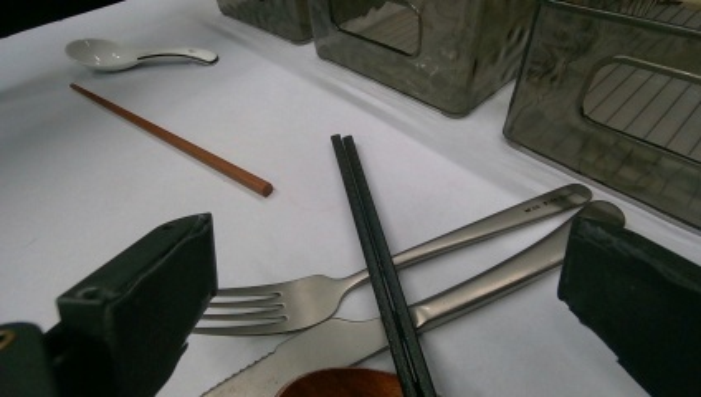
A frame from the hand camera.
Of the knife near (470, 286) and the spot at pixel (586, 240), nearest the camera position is the spot at pixel (586, 240).
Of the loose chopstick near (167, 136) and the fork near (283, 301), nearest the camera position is the fork.
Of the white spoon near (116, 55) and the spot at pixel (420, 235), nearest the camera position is the spot at pixel (420, 235).
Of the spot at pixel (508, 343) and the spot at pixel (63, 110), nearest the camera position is the spot at pixel (508, 343).
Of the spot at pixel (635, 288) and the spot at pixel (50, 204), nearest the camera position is the spot at pixel (635, 288).
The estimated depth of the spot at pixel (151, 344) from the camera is 61 millimetres.
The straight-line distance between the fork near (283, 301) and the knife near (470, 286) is 78 millimetres.
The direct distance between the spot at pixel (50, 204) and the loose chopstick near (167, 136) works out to 79 millimetres.
